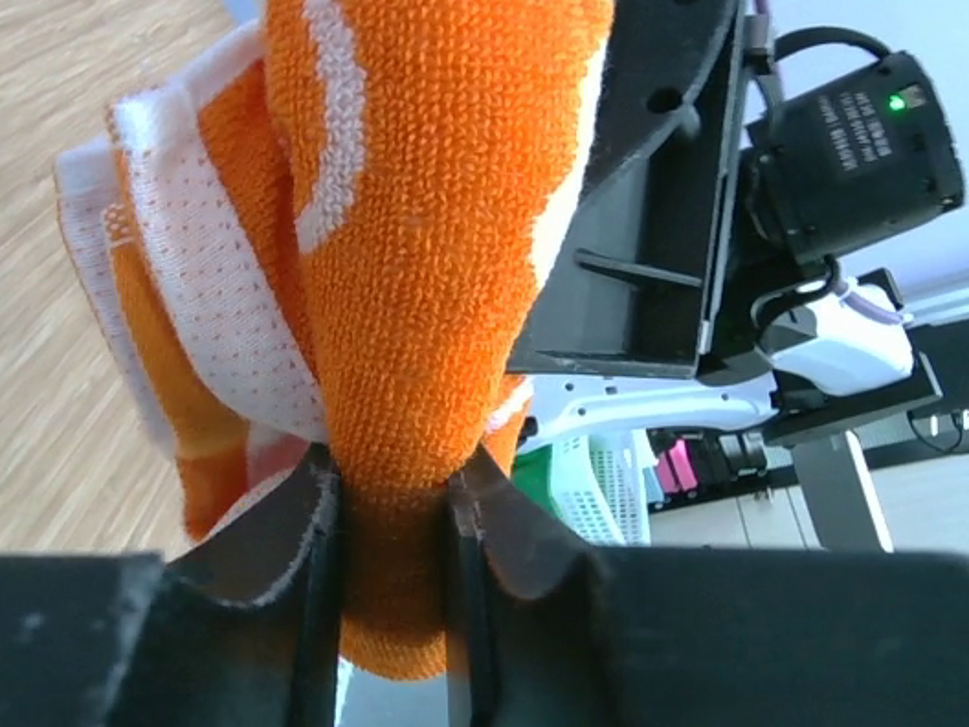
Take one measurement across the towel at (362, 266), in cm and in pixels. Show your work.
Physical size ≈ 7.8 cm
Endpoints: (58, 194), (530, 306)
Size in pixels = √((530 − 58)² + (306 − 194)²) = 485 px
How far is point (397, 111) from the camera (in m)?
0.088
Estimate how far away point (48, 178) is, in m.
0.374
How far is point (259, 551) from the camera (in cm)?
8.0
